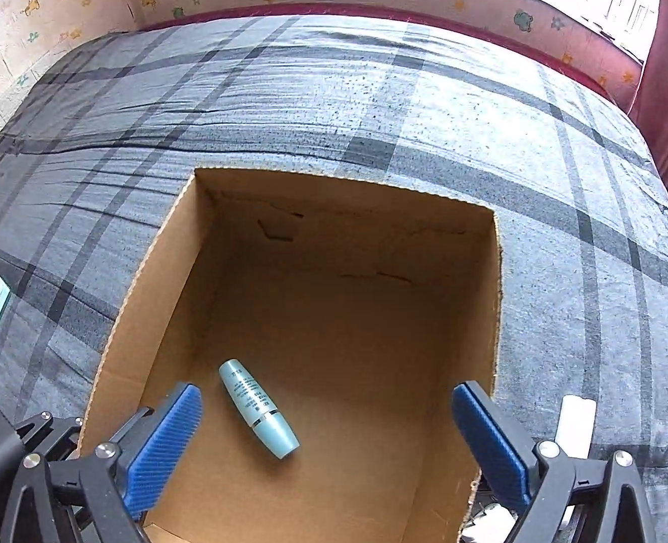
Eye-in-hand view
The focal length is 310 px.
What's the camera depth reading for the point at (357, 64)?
Around 19.0 in.
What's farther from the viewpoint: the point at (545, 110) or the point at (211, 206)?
The point at (545, 110).
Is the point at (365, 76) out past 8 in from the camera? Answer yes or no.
Yes.
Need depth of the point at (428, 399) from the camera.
Around 9.1 in.
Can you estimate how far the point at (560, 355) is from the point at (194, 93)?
Around 26.7 in.
